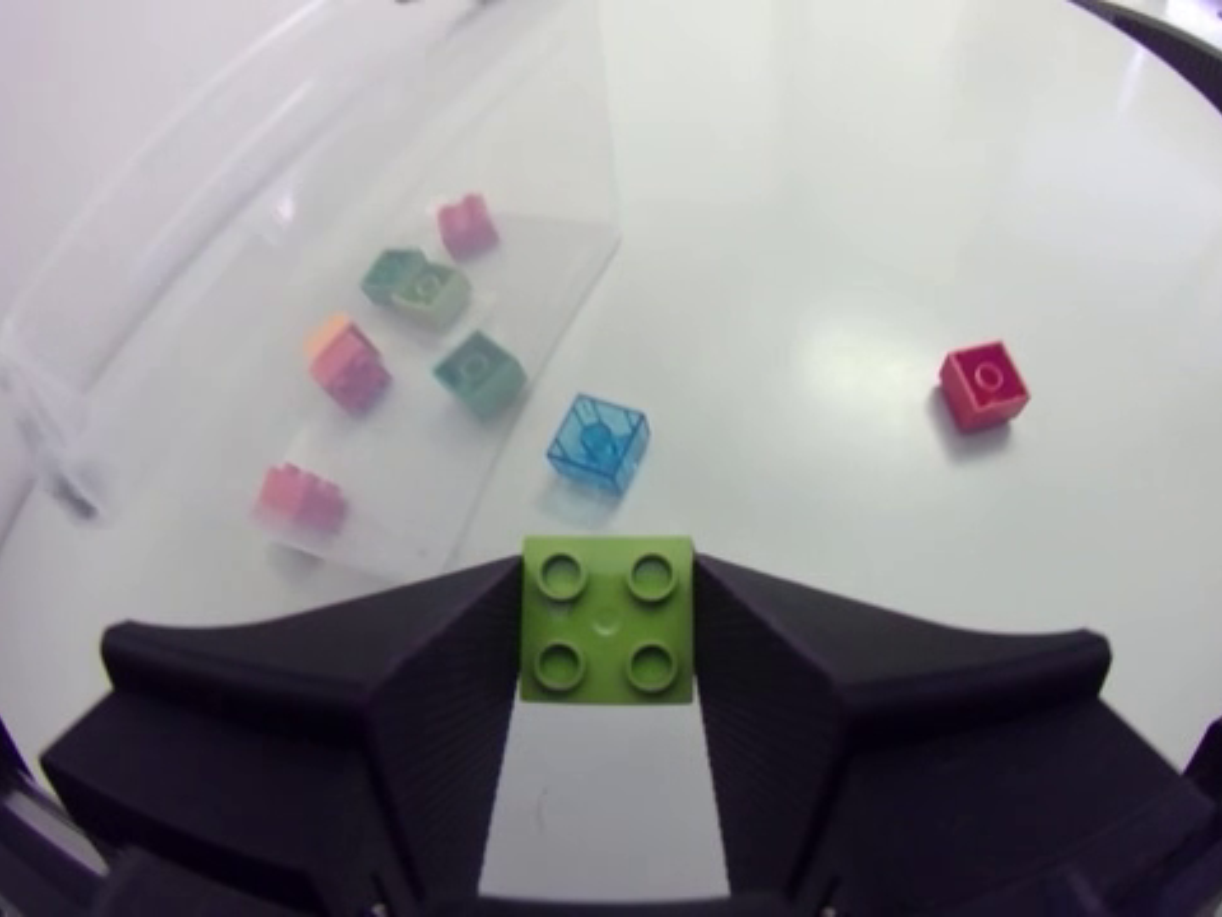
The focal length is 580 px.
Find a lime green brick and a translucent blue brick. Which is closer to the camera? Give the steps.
Lime green brick: at (609, 615), depth: about 9.9 cm
Translucent blue brick: at (596, 439), depth: about 24.0 cm
Comparison: 9.9 < 24.0
Closer: lime green brick
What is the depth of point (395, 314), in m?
0.168
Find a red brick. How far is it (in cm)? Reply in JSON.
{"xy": [983, 385], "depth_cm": 21.2}
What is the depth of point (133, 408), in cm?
36.9
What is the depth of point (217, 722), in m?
0.038
